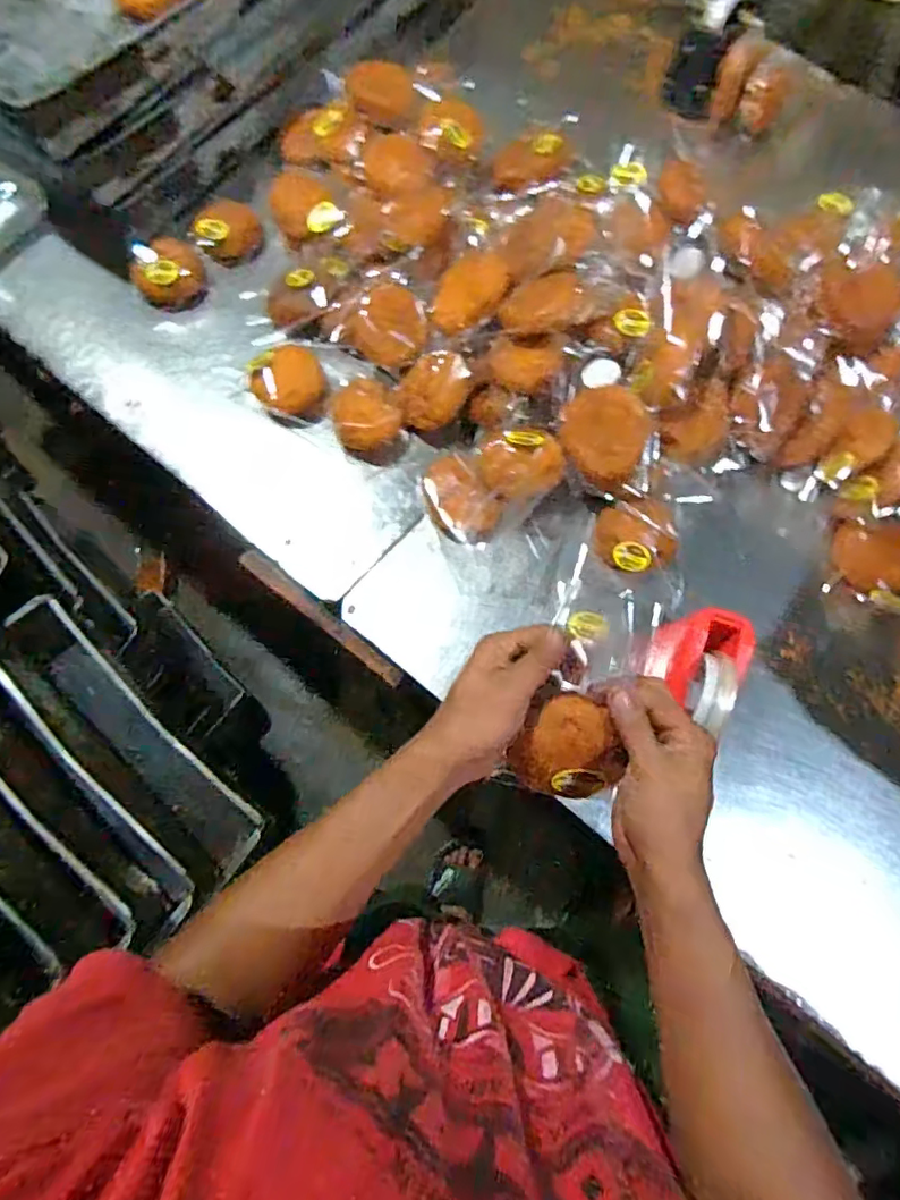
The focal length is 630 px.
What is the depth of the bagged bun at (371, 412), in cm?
78.1
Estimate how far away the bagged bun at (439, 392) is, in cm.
76.3
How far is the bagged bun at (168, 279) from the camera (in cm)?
84.4
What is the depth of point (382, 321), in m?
0.748
